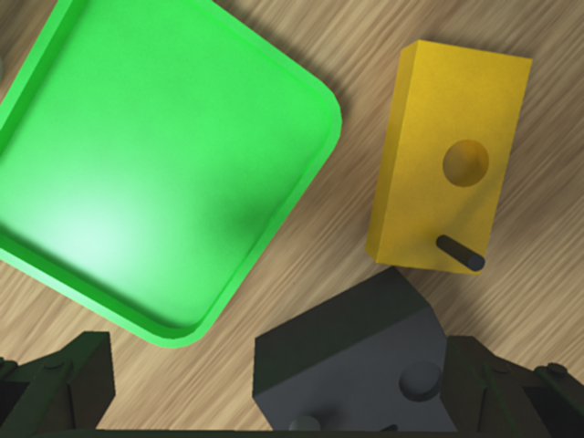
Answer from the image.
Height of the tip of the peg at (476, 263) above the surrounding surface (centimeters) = 3.1 cm
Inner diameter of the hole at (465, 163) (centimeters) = 2.1 cm
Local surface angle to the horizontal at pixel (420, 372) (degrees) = 0 degrees
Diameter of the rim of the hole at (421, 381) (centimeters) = 1.9 cm
